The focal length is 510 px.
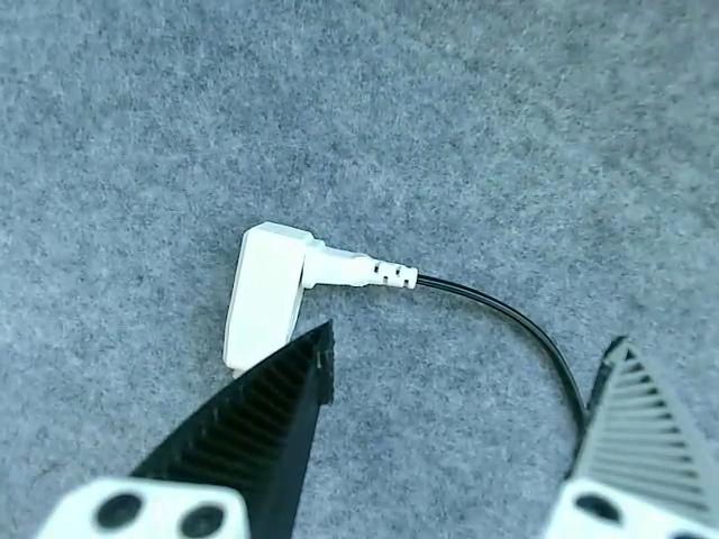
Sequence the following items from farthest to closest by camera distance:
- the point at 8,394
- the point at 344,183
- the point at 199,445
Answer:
the point at 8,394
the point at 344,183
the point at 199,445

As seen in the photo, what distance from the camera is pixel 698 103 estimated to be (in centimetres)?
16.1

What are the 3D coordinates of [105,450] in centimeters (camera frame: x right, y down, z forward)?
(-10.4, 7.4, 21.0)

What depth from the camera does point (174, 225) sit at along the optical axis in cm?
19.1

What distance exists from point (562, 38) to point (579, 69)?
1.1cm

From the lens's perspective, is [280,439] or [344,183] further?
[344,183]

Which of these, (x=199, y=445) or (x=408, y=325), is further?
(x=408, y=325)

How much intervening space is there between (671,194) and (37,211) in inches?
8.99

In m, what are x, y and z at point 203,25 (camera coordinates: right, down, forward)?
(-0.054, -0.086, 0.178)

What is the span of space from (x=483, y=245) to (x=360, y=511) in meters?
0.114

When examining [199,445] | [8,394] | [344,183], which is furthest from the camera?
[8,394]

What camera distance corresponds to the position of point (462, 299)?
0.181m

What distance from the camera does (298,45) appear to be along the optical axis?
0.574 ft

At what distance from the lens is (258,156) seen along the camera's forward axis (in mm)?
183

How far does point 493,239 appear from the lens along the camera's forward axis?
17.6cm

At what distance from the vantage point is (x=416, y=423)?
0.191 m

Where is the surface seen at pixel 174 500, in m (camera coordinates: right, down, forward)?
(-0.027, 0.033, 0.074)

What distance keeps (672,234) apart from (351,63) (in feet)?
0.398

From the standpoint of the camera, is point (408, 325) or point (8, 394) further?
point (8, 394)

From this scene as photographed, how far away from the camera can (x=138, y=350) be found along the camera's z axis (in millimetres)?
201

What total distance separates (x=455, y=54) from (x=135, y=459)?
0.648 ft

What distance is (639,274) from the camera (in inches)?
6.74

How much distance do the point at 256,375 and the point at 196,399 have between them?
0.350 ft
